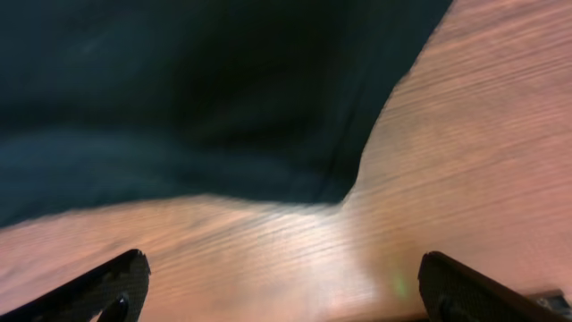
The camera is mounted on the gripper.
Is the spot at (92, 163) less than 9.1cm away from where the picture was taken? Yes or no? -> no
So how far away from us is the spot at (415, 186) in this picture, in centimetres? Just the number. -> 22
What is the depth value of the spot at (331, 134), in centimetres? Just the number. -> 19
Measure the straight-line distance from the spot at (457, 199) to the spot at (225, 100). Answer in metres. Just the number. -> 0.19
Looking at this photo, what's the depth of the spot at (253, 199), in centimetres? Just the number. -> 22
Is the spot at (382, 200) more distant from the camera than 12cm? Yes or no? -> yes
